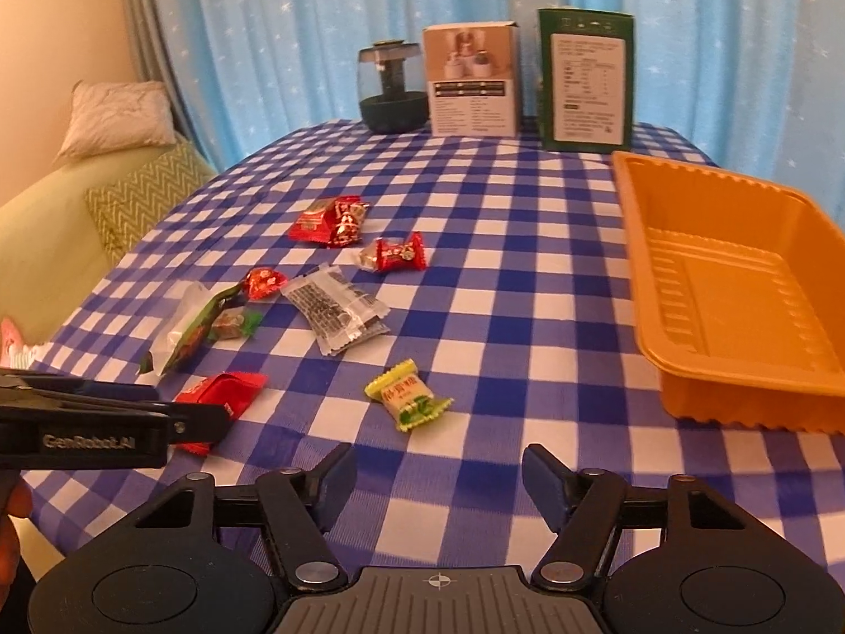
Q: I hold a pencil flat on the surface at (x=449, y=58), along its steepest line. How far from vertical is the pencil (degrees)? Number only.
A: 3
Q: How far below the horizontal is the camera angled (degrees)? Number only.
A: 39
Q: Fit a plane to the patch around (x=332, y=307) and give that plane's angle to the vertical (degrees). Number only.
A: 80
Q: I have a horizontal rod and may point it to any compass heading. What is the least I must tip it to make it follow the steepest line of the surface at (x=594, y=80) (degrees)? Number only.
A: 89
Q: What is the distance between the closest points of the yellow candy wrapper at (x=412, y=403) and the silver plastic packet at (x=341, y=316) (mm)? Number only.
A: 32
